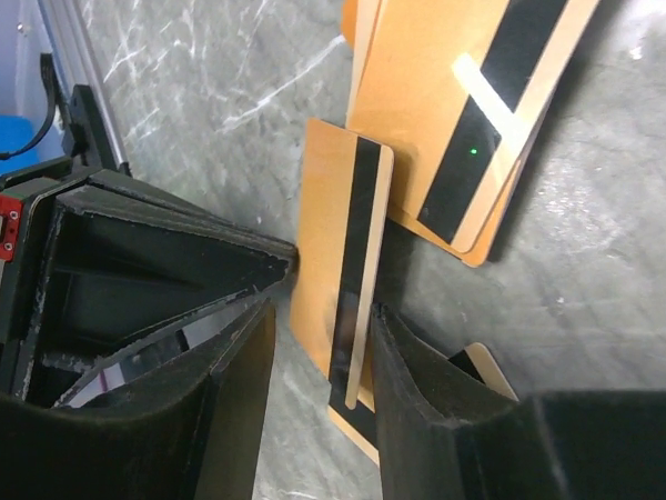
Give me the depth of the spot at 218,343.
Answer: 10.5 cm.
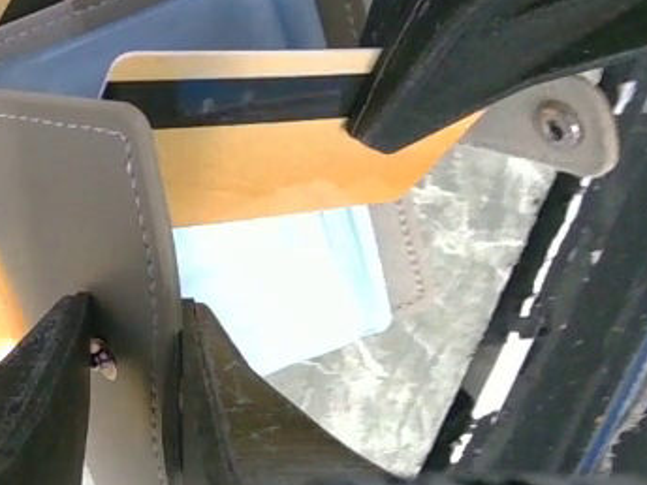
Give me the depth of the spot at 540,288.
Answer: 26.9 cm.
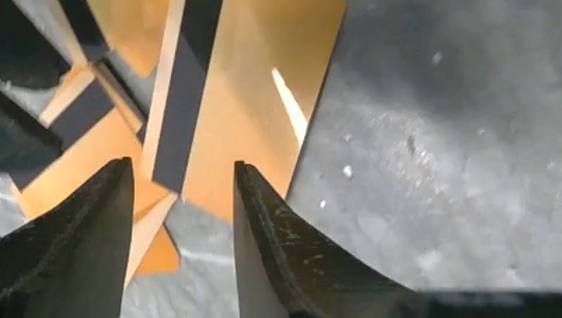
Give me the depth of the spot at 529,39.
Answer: 14.5 cm.
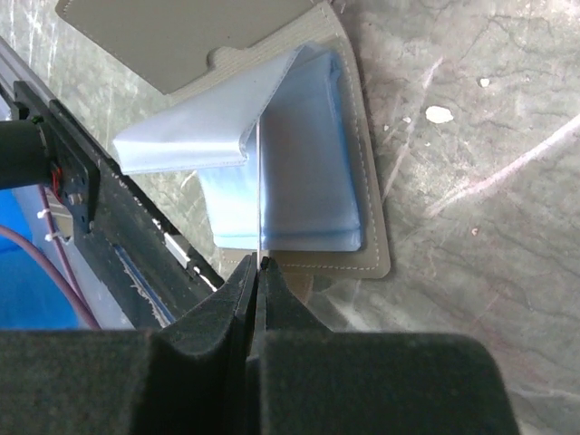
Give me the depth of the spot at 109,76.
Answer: 27.4 cm.
